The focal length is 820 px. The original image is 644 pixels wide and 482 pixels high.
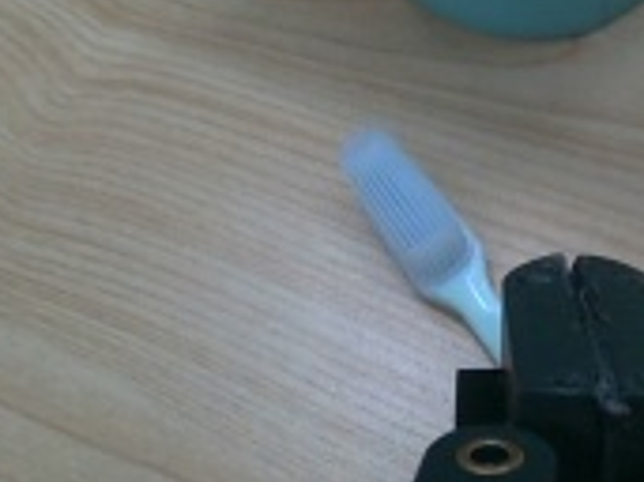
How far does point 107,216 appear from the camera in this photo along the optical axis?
160 mm

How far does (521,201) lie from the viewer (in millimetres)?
134

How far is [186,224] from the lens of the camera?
0.504 feet

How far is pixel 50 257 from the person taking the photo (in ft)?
0.521

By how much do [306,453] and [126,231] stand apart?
56 millimetres

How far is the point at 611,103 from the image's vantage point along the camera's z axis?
0.138 metres

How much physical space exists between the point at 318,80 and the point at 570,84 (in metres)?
0.048

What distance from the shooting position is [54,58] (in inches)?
7.36

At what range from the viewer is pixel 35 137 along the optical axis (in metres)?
0.176

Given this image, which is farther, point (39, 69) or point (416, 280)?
point (39, 69)

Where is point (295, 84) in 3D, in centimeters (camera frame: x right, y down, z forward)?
(-0.4, -3.0, 16.3)

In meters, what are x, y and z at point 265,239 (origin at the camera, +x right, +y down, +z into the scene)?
(-0.009, 0.000, 0.146)

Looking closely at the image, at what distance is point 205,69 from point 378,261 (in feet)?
0.198

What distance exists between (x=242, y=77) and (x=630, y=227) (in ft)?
0.270

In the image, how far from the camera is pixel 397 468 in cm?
11.8

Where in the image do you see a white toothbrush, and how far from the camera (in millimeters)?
(419, 239), 132 millimeters

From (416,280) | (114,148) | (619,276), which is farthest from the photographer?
(114,148)
